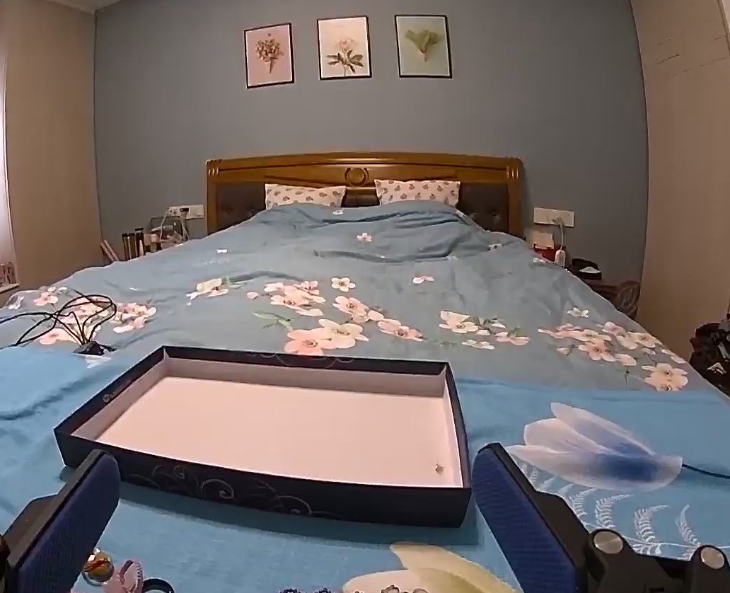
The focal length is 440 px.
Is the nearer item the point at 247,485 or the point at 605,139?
the point at 247,485

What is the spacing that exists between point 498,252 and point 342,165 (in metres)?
1.067

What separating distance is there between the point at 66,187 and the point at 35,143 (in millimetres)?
401

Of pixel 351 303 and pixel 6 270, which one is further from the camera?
pixel 6 270

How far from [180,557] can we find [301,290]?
75.9cm

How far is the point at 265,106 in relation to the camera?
7.690 feet

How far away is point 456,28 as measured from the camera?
209.6 centimetres

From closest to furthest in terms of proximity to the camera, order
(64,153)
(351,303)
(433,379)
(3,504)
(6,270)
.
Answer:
1. (3,504)
2. (433,379)
3. (351,303)
4. (6,270)
5. (64,153)

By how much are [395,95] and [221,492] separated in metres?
2.374

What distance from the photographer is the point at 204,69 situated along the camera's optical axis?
2313mm

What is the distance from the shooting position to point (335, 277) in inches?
42.87

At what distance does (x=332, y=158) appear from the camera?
91.30 inches

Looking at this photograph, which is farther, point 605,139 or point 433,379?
point 605,139

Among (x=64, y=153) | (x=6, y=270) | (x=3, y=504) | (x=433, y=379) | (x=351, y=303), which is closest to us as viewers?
(x=3, y=504)

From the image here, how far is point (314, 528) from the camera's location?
233mm

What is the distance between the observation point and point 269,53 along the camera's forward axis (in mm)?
2251

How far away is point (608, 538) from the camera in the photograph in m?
0.064

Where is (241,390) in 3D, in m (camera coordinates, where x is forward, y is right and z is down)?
(0.399, -0.118, 0.091)

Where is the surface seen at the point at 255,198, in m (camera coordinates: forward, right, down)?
(2.376, -0.606, -0.564)

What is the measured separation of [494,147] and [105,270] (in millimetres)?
2012

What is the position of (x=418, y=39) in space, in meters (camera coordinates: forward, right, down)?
(2.140, 0.354, -1.446)

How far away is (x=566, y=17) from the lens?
6.489 feet

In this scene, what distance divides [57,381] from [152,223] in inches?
98.88
